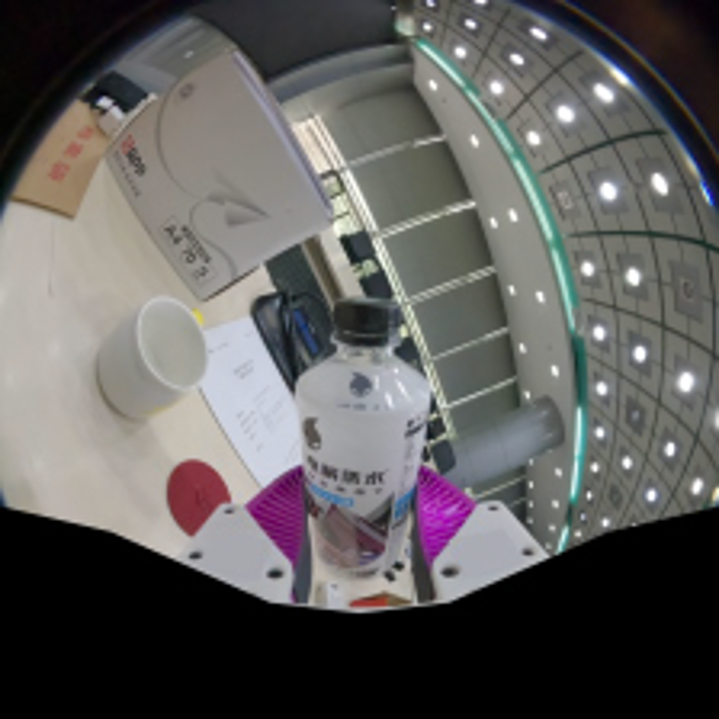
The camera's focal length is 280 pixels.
white box position in the image	(219,168)
distance the spot at pixel (518,434) to the spot at pixel (521,373)	1.95 meters.
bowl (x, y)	Not in frame.
white cup (x, y)	(152,351)
the spot at pixel (531,521) range from camera	7.03 meters.
